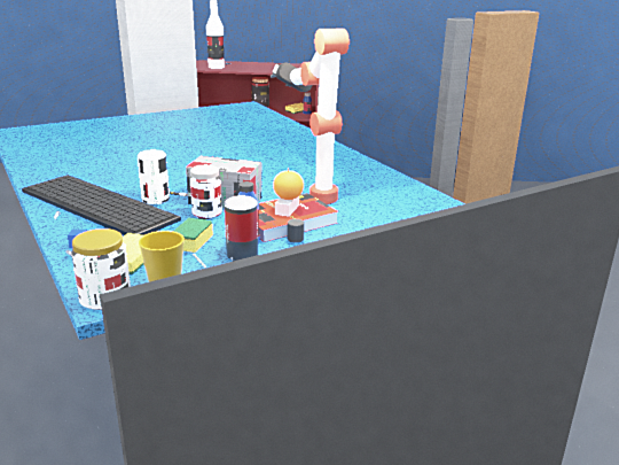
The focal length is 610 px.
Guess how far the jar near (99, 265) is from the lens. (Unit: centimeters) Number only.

104

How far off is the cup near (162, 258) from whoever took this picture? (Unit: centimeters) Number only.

109

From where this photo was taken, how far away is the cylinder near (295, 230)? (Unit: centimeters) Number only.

132

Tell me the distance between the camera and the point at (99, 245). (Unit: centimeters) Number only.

104

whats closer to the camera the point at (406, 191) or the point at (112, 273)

point at (112, 273)

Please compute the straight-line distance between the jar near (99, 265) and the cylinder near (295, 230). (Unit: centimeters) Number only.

43

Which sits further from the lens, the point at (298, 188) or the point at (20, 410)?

point at (20, 410)

